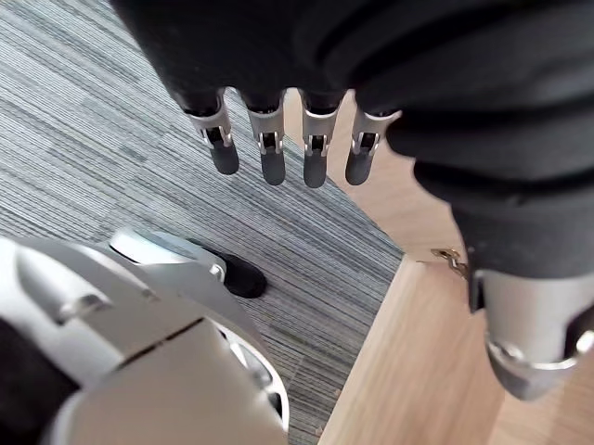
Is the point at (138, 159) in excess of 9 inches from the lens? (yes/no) Yes
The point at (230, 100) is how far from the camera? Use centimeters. 58.6 centimeters or so.
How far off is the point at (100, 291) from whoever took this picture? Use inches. It's about 3.4 inches away.
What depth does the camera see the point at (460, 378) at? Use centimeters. Close to 62.8 centimeters.
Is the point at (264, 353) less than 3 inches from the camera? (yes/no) No
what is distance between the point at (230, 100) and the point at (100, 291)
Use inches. Roughly 23.1 inches.
